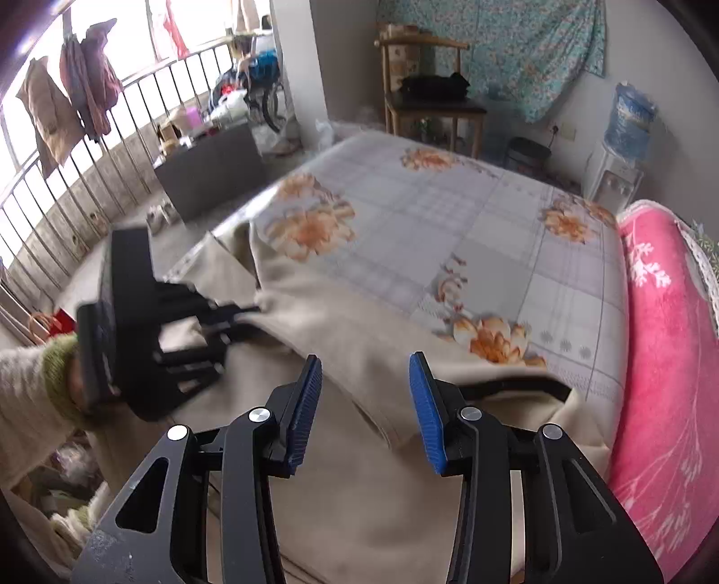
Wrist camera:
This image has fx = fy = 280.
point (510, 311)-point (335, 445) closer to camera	Point (335, 445).
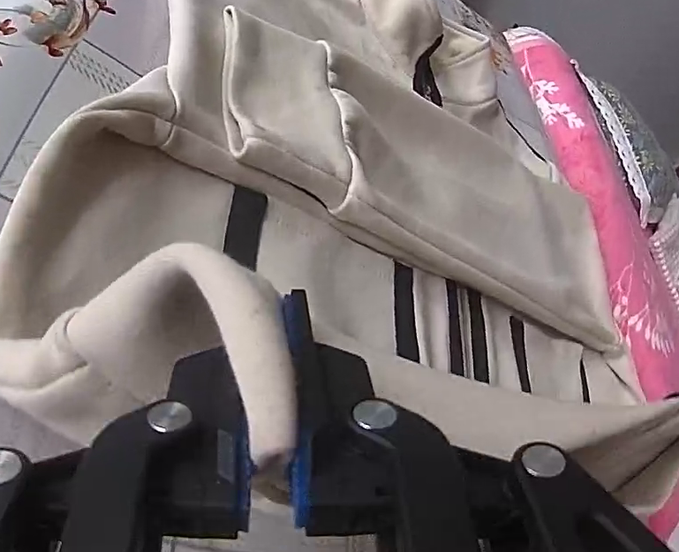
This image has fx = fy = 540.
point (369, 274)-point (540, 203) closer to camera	Point (369, 274).
